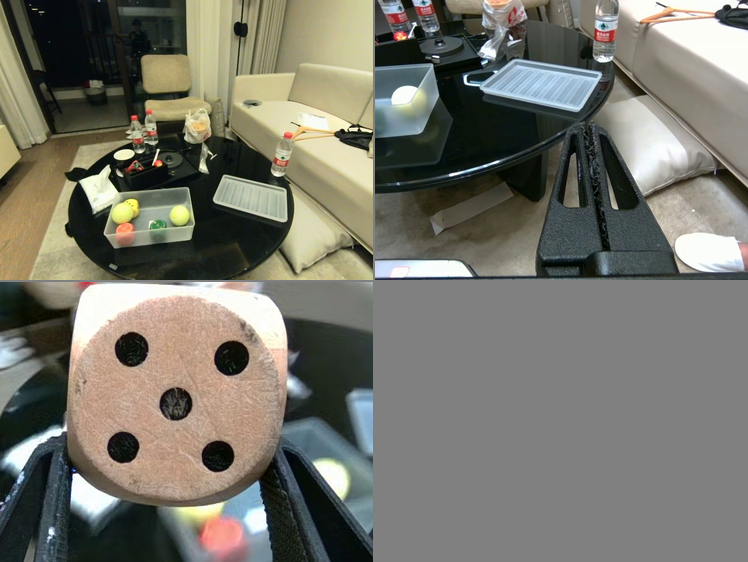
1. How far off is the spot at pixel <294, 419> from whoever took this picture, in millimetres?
861 millimetres
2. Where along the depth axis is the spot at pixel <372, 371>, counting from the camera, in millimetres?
1009 millimetres
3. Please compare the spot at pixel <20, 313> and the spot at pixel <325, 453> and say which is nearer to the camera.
The spot at pixel <325, 453>
